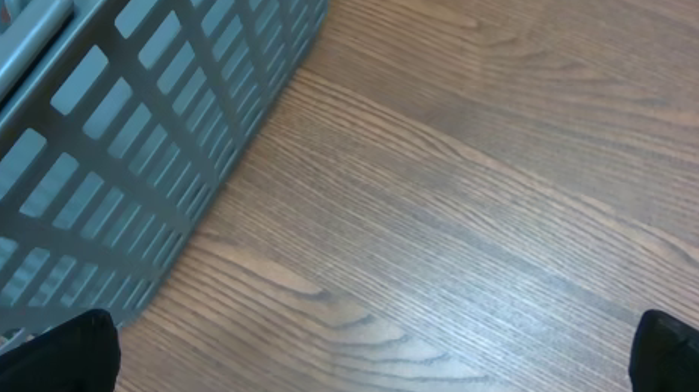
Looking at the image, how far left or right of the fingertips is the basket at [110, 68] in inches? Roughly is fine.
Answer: I'd say 4 inches left.
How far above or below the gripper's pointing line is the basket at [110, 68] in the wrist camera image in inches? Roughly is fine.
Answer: It's 1 inch up.
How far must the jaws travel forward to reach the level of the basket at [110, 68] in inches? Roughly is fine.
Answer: 4 inches or so.
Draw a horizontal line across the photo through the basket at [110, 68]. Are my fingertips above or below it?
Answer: The fingertips appear below the basket at [110, 68] in the photo.
